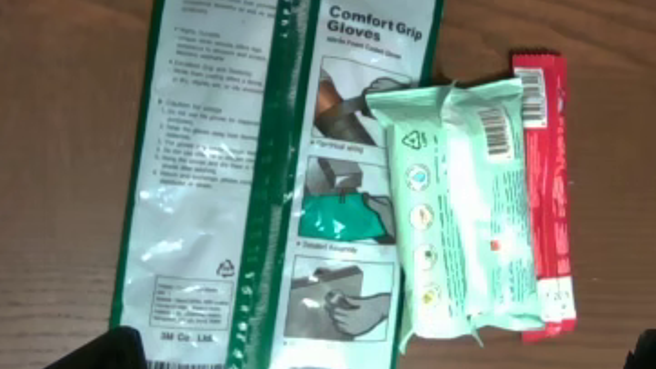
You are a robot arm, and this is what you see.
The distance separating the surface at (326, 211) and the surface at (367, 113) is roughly 2.0 inches.
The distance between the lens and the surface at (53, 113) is 10.7 inches.
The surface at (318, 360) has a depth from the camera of 11.2 inches.
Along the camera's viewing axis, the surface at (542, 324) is 12.2 inches out.
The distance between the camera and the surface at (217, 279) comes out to 10.9 inches.
